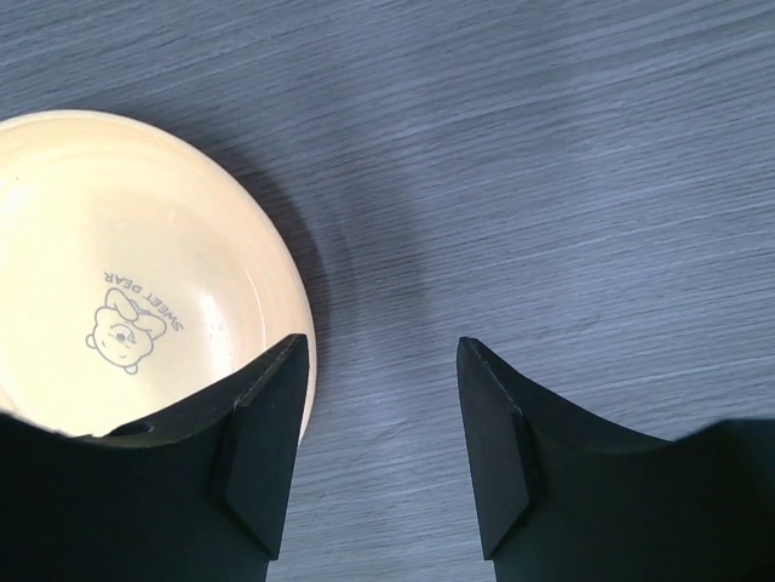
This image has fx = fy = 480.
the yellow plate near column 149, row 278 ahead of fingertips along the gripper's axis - 6.4 cm
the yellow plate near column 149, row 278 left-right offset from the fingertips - left by 11.0 cm
